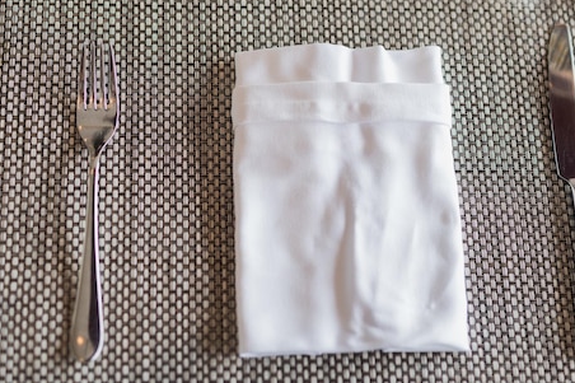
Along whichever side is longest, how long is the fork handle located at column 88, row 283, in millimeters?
Roughly 120 mm.
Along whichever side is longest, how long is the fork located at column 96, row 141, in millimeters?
Roughly 196 mm.
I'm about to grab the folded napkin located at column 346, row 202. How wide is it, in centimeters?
It measures about 13.0 cm.
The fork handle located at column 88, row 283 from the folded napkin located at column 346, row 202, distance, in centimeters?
About 15.8 cm.
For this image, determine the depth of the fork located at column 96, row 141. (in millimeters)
706 mm.
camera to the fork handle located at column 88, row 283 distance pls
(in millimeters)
Around 675 mm.
